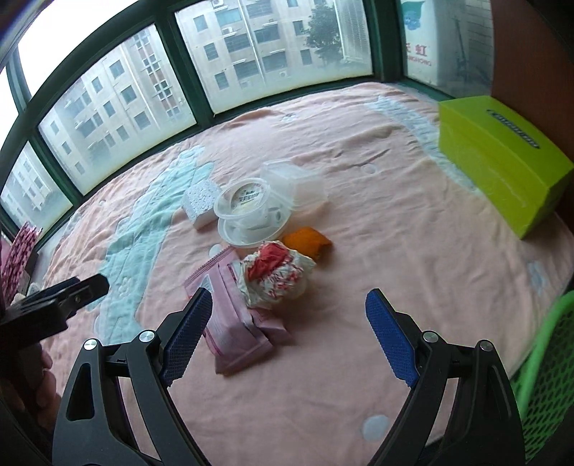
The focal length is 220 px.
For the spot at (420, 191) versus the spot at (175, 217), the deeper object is the spot at (175, 217).
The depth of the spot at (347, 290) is 191mm.
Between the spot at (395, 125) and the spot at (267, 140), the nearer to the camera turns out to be the spot at (395, 125).
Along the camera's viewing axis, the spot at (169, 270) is 259mm out.
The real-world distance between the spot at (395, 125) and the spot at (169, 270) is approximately 449mm.
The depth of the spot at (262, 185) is 252mm.
